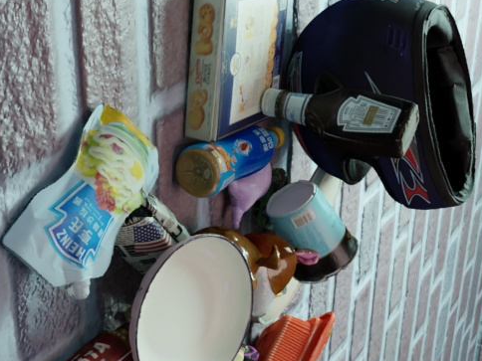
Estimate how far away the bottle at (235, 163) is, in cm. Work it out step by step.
Edges: (175, 177), (285, 140)
Real span ≈ 14.8 cm
Apparent span = sqrt((285 - 175)^2 + (177 - 140)^2) = 116 px
Focal length ≈ 910 px
Depth = focal length * real span / apparent span = 910 * 14.8 / 116 = 116.1 cm
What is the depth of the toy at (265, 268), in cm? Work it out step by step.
Edges: (211, 226), (274, 321)
Real span ≈ 15.1 cm
Apparent span = sqrt((274 - 211)^2 + (321 - 226)^2) = 114 px
Depth = focal length * real span / apparent span = 910 * 15.1 / 114 = 120.5 cm
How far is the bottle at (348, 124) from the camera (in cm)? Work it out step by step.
Edges: (259, 104), (416, 132)
Real span ≈ 19.9 cm
Apparent span = sqrt((416 - 259)^2 + (132 - 104)^2) = 159 px
Depth = focal length * real span / apparent span = 910 * 19.9 / 159 = 113.9 cm
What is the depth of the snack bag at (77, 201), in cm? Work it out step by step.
Edges: (140, 130), (38, 274)
Real span ≈ 17.6 cm
Apparent span = sqrt((140 - 38)^2 + (274 - 130)^2) = 176 px
Depth = focal length * real span / apparent span = 910 * 17.6 / 176 = 91.0 cm
